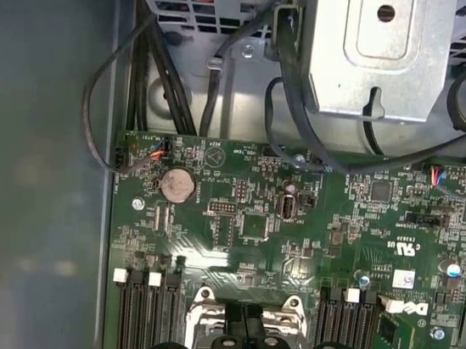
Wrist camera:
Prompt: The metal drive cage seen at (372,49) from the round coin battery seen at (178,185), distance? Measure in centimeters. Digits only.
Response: 12.3

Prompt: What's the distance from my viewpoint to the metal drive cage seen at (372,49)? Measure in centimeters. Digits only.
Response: 11.7

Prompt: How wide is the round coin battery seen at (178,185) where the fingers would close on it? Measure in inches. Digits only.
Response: 0.9

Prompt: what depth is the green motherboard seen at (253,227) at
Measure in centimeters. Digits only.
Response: 20.7

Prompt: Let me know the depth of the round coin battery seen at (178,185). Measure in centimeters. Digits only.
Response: 19.9

